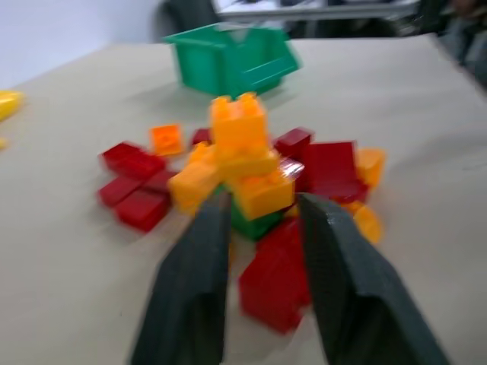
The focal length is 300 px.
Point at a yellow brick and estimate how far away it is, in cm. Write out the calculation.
Location: (261, 195)
Edge pixels: (237, 202), (293, 182)
Size in pixels = √((293 - 237)² + (202 - 182)²) = 59 px
Actual size ≈ 3.7 cm
Distance from the camera = focal length · actual size / size in pixels = 300 · 3.7 / 59 = 18.8 cm
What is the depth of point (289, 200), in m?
0.192
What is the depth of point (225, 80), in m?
0.403
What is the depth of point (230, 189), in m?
0.194
